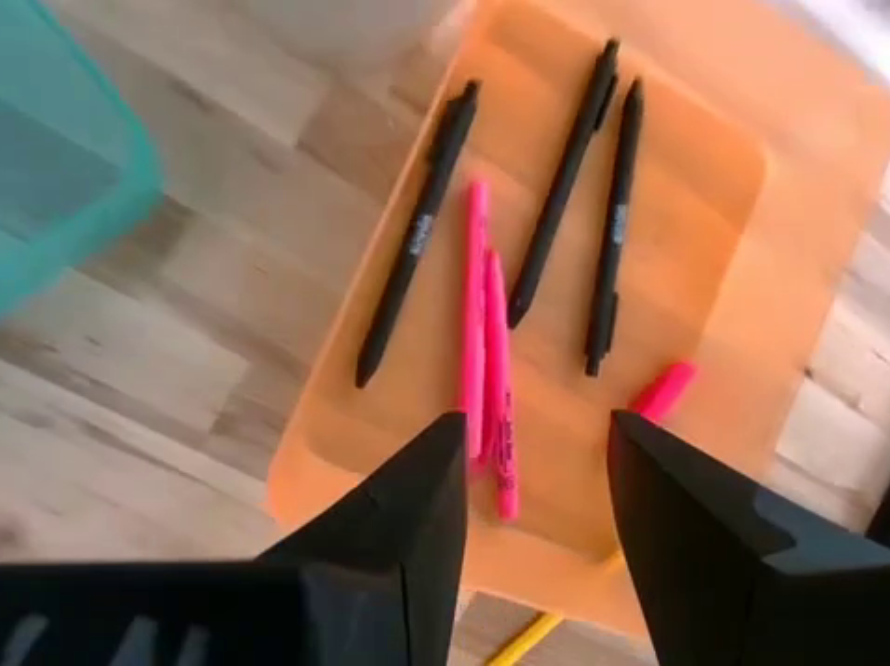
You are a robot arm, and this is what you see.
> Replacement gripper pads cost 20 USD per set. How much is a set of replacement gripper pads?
A set of replacement gripper pads costs 20 USD.
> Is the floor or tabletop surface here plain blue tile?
No, it's a light wood-plank surface.
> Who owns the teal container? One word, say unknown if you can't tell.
Unknown
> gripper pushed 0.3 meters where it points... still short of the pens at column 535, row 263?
No.
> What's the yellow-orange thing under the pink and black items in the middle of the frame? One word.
Tray
